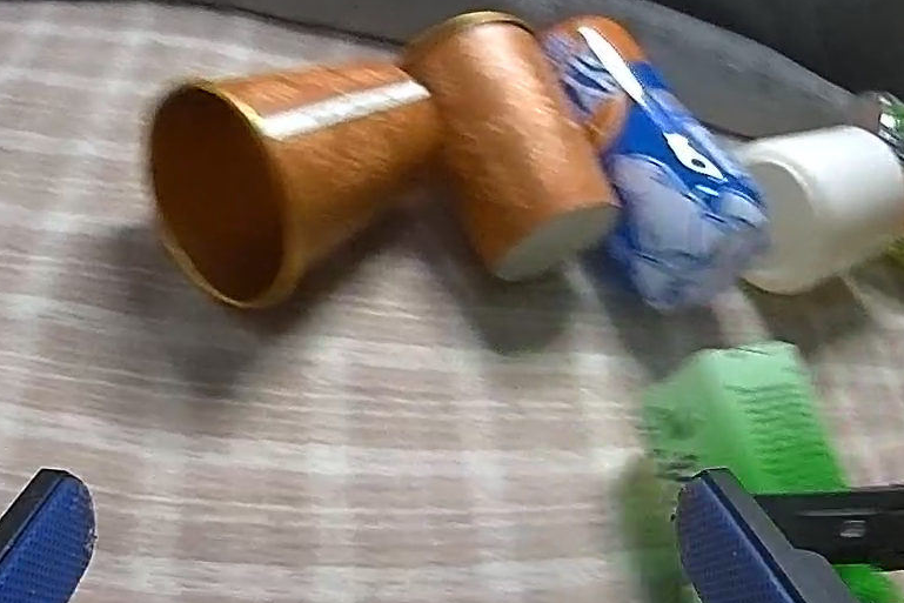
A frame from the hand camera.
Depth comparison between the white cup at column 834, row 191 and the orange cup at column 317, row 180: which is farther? the white cup
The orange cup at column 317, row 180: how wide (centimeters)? about 5.9 cm
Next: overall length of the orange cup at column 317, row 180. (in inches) about 3.5 in
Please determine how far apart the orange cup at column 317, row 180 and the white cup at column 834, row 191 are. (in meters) about 0.222 m
